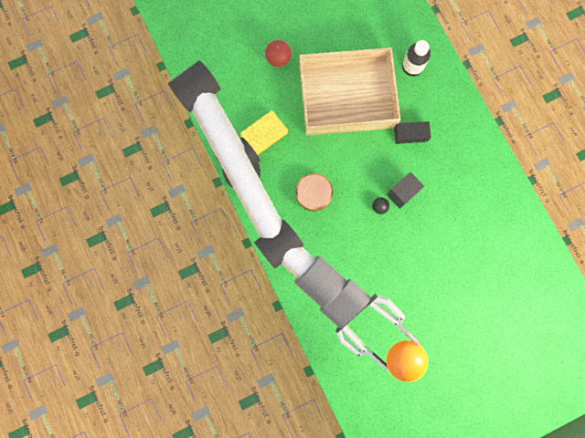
Can you tell how far the ball located at column 380, row 205 is from the camera in feet? Leave out the unit. -> 4.6
What distance separates the box located at column 412, row 132 from the point at column 127, row 398 in feet? Leave out the unit. -> 4.1
Which of the two, the point at column 138, row 415 or the block located at column 405, row 190, is further from the camera? -> point at column 138, row 415
The ball located at column 380, row 205 and the bottle located at column 416, row 58: distance in feet? Leave out the unit. -> 1.1
Along the viewing direction, how far away is the point at column 157, row 305 in feet? Leave out the unit. -> 6.7
